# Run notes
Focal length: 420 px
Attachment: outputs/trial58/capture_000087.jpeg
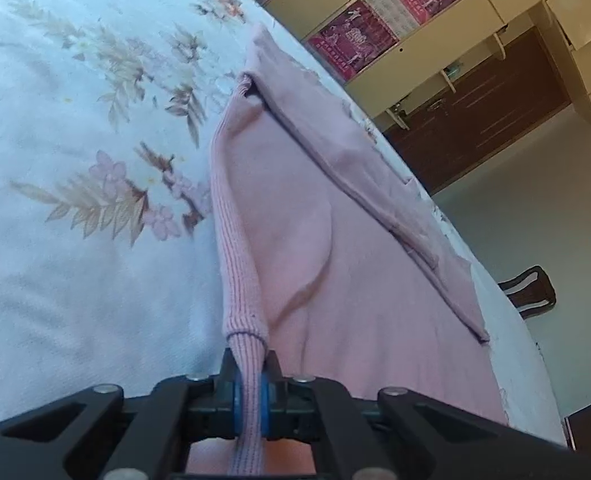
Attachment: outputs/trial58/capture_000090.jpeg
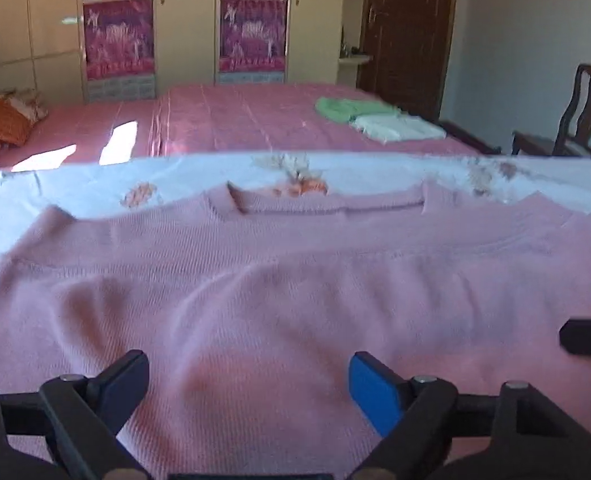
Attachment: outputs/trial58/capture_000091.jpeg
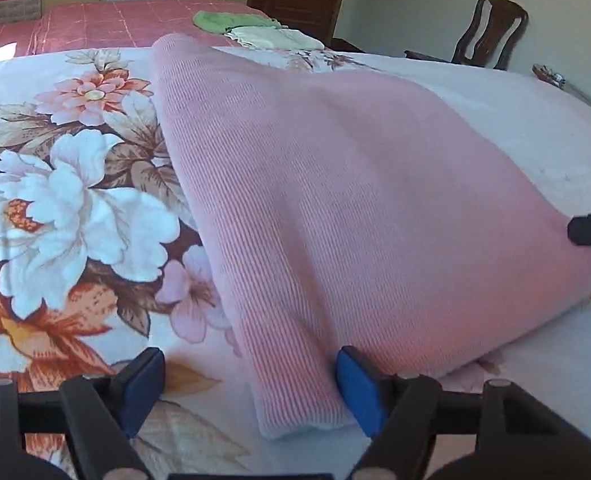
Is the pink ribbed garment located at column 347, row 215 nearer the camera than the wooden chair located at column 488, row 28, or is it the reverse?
the pink ribbed garment
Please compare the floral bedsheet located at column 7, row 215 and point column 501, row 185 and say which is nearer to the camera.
the floral bedsheet located at column 7, row 215
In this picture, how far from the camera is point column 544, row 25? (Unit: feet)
~6.0 ft
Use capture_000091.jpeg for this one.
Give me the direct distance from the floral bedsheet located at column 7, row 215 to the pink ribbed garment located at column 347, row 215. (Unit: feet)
~0.6 ft
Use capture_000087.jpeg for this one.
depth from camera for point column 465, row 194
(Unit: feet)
~12.0 ft
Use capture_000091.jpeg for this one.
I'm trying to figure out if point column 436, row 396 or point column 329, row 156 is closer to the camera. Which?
point column 436, row 396
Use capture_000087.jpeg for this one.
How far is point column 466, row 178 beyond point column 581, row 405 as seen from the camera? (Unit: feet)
~5.9 ft
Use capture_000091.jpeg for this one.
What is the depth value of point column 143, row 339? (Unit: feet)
~0.5 ft
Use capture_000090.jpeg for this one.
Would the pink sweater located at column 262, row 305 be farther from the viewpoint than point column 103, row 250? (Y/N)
N
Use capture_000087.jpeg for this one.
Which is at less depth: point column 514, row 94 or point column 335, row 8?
point column 335, row 8
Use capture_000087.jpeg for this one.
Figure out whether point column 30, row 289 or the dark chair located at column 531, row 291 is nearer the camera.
point column 30, row 289
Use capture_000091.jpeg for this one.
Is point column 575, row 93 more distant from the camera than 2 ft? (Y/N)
Y
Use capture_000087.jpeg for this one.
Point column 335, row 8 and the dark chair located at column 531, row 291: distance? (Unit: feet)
~7.4 ft
